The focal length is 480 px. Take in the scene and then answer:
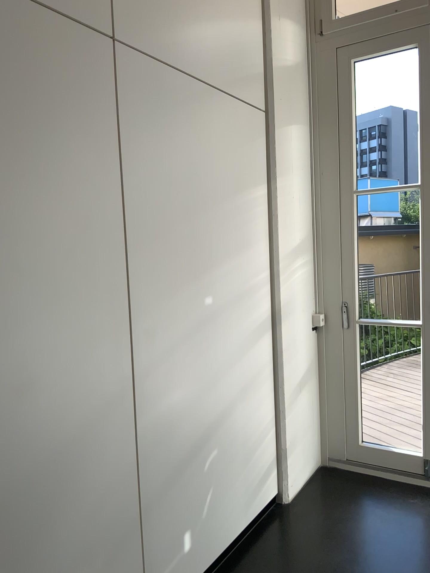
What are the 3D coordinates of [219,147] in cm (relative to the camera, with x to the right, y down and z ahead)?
(2, -62, 215)

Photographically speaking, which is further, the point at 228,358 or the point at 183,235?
the point at 228,358

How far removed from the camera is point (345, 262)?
2928mm

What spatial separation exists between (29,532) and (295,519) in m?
1.60

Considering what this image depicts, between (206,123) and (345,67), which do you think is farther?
(345,67)

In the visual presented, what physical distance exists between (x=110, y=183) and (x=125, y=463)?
0.95 m

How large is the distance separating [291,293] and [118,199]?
1418mm

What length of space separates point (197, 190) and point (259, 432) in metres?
1.32

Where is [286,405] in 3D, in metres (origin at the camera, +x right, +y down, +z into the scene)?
(0.40, 0.68, 2.69)

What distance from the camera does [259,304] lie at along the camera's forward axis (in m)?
2.52

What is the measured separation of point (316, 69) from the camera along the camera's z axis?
2.87 meters

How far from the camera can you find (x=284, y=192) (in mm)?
2678

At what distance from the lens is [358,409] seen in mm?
2988

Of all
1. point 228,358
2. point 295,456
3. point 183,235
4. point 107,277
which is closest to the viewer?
point 107,277

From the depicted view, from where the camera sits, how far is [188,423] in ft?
6.43

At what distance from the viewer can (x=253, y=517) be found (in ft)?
7.96

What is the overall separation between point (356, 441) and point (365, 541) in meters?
0.78

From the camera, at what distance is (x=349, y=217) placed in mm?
2879

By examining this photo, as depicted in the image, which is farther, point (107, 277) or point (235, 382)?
point (235, 382)

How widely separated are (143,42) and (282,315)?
5.06ft

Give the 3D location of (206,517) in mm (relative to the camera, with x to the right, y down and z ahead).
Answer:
(-43, 1009, 2074)

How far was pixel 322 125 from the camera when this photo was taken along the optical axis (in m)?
2.90

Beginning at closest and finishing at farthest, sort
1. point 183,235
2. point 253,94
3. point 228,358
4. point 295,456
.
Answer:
point 183,235
point 228,358
point 253,94
point 295,456
